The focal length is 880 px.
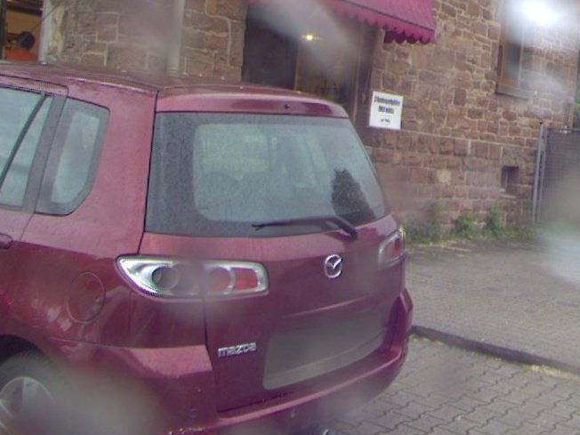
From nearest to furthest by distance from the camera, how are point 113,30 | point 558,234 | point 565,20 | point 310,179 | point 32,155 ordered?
point 32,155
point 310,179
point 113,30
point 558,234
point 565,20

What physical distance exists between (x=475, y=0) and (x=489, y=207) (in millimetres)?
2912

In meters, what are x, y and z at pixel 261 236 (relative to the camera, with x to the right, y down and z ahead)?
(-0.09, 0.06, 3.20)

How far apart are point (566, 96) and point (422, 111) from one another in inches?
175

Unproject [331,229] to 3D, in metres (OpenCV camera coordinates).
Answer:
(0.17, 0.04, 3.45)

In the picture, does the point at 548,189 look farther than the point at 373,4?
Yes

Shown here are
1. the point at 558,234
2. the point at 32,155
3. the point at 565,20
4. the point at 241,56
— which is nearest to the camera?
the point at 32,155

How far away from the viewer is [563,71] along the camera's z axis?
1423 cm

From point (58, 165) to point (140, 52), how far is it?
15.3 feet

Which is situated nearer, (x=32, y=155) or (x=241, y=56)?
(x=32, y=155)

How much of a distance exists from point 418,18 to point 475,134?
308 centimetres

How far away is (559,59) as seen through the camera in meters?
14.1

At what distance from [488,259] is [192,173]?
7778 millimetres

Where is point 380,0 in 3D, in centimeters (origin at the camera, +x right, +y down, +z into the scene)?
(94, -218, 911)

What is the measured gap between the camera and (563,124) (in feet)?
47.4

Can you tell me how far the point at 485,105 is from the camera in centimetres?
1247

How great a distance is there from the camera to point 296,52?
382 inches

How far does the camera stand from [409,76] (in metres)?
11.0

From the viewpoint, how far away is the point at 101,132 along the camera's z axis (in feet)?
10.2

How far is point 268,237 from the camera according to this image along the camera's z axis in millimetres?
3246

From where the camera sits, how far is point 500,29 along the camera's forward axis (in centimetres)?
1259

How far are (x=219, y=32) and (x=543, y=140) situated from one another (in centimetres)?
713

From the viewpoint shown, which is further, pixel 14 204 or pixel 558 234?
pixel 558 234
